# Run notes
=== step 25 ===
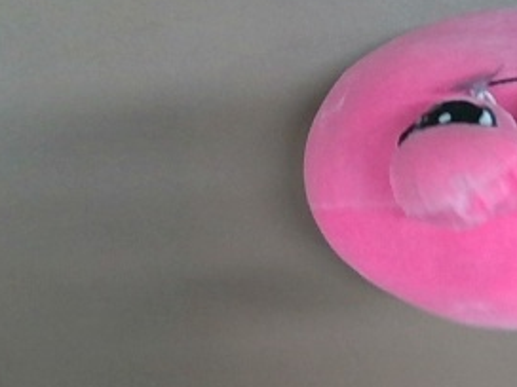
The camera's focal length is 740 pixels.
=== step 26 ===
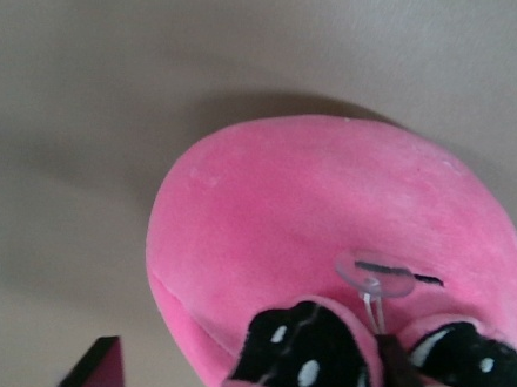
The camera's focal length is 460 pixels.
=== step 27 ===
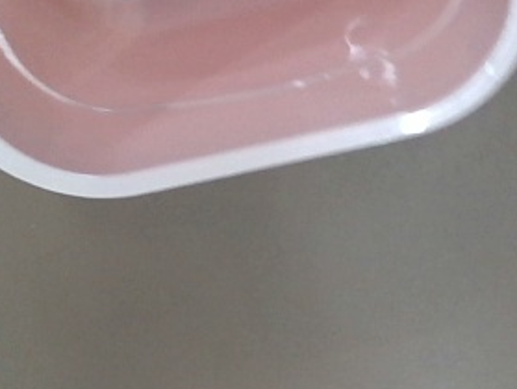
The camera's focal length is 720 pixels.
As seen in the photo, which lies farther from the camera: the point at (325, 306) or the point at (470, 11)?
The point at (325, 306)
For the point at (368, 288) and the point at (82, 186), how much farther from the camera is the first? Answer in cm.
24.0 centimeters
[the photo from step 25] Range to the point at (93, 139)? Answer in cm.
46.0 centimeters
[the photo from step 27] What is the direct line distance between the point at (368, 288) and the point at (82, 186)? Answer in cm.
29.5 centimeters
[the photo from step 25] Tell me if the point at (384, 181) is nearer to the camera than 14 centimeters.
No
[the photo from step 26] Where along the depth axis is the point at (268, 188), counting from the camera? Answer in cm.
19.9 centimeters
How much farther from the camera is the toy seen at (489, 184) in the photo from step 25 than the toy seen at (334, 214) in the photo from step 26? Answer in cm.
4.8 centimeters
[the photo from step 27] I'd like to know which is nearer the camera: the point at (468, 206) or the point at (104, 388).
The point at (468, 206)
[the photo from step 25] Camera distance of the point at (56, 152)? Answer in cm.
46.5 centimeters
